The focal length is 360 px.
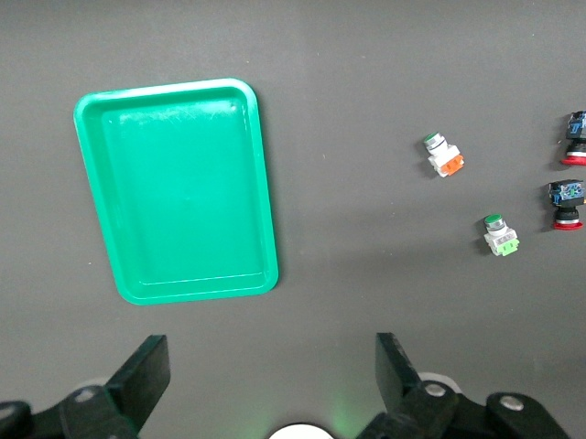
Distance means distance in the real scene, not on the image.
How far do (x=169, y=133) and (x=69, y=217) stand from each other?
221mm

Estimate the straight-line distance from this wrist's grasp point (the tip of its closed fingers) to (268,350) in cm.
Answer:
50.7

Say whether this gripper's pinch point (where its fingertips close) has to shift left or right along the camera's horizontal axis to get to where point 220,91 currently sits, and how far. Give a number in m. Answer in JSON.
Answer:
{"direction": "left", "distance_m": 0.098}

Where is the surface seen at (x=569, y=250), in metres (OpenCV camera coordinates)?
(0.462, 0.045, 0.593)

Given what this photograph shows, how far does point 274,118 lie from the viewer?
1.754 feet

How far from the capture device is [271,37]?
505 millimetres

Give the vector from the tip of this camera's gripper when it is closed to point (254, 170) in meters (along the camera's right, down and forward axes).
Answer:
(-0.052, -0.142, 0.370)

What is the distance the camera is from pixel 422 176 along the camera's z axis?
0.560 meters

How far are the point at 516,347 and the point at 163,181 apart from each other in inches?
26.92

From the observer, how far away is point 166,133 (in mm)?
538

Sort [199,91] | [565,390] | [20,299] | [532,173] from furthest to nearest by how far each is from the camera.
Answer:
[565,390] > [20,299] > [532,173] > [199,91]

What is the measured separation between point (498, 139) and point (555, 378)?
0.468 metres

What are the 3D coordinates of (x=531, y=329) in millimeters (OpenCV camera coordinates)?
(423, 191, 631)

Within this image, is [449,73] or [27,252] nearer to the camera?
[449,73]

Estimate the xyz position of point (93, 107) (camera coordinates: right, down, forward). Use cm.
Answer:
(-29.3, -16.8, 51.0)

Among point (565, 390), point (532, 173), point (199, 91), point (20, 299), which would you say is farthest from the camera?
point (565, 390)

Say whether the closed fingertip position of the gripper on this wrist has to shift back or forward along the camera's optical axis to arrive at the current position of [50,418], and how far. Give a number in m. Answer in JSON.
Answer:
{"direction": "back", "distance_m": 0.061}

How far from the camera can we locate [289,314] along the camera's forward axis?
2.038 ft

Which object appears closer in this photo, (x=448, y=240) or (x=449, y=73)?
(x=449, y=73)

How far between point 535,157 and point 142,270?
26.08 inches

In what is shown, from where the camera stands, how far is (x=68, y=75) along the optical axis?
0.517 m

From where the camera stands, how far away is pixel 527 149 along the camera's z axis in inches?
21.60

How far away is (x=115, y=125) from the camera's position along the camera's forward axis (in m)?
0.535

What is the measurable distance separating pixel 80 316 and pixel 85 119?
34.4cm

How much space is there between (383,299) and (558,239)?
0.307 meters

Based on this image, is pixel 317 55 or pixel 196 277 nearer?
pixel 317 55

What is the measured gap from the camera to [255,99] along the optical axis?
19.66 inches
